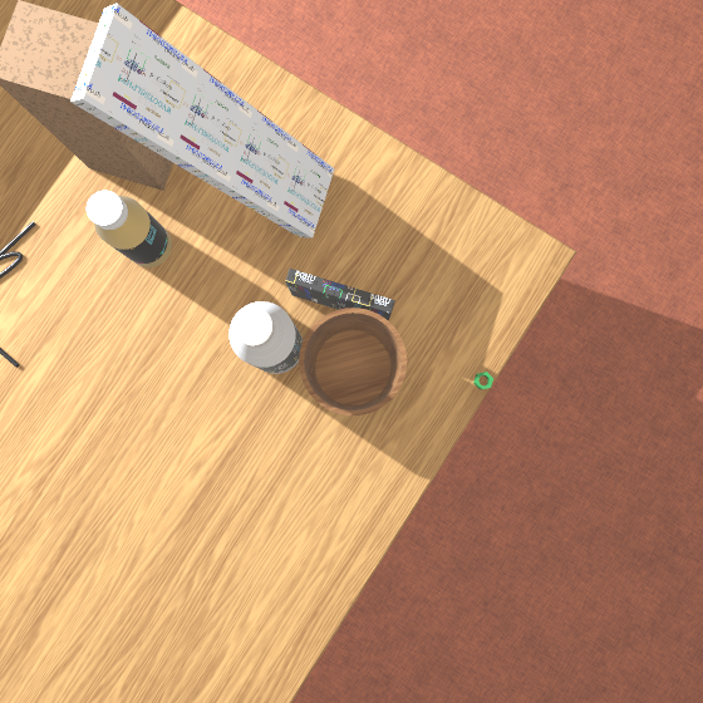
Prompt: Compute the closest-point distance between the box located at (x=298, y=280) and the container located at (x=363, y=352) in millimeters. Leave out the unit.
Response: 4

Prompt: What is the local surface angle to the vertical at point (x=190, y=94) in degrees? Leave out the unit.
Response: 40

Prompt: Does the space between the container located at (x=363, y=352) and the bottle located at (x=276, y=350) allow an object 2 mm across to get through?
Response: Yes

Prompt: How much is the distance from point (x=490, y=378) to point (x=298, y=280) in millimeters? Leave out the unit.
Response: 210

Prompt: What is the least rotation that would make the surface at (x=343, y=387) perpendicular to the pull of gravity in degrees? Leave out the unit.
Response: 0

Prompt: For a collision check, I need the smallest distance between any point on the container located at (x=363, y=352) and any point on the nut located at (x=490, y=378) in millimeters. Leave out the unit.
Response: 77

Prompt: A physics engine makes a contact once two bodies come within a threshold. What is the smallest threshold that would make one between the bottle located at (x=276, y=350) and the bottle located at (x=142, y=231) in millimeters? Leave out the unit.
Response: 115

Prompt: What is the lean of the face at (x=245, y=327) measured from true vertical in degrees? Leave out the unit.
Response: 90

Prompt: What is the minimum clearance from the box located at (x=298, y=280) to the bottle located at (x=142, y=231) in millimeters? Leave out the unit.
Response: 131

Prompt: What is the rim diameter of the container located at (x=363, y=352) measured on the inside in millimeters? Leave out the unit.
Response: 85

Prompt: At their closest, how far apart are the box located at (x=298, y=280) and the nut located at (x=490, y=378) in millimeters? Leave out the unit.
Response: 101

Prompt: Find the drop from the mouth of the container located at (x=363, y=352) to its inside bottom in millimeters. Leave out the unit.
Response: 74

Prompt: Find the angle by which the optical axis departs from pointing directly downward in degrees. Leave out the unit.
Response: 6

